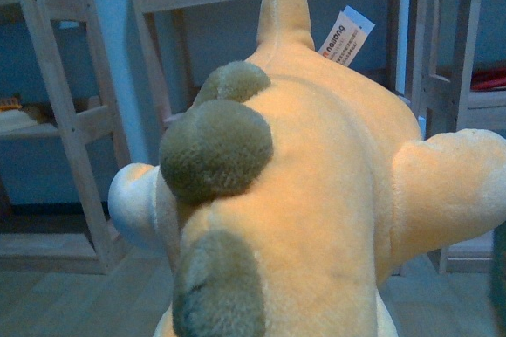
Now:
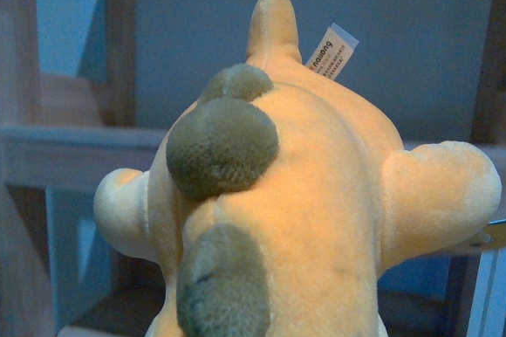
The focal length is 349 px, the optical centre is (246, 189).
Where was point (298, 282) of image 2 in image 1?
moved
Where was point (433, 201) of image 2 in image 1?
moved
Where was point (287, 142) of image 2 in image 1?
moved
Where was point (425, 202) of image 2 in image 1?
moved
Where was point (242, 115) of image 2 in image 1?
moved
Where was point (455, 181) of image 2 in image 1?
moved
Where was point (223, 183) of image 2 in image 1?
moved
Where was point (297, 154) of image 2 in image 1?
moved
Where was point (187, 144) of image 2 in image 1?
moved
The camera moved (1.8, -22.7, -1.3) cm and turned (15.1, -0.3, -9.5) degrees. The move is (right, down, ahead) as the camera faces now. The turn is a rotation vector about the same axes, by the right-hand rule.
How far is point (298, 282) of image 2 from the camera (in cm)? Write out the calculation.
Match in image 1: it moved, so can't triangulate
Estimated depth ≈ 6.8 cm
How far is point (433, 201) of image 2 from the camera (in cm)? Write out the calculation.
Match in image 1: it moved, so can't triangulate
Estimated depth ≈ 12.6 cm
